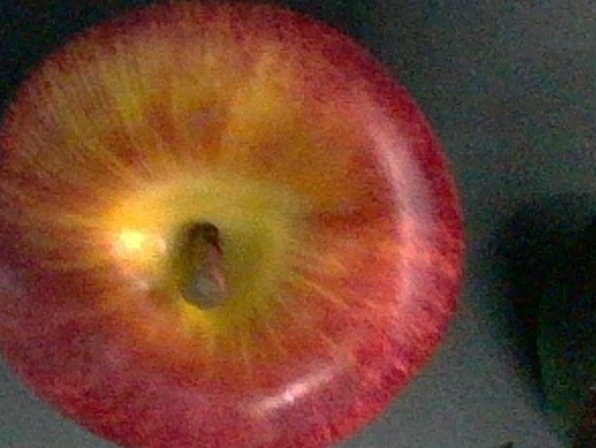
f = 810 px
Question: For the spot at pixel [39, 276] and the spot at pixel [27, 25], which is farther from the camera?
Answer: the spot at pixel [27, 25]

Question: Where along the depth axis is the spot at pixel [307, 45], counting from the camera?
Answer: 11.2cm

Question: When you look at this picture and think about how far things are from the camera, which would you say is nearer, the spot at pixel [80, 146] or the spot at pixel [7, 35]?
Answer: the spot at pixel [80, 146]

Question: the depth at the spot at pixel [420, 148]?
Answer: 11.5cm

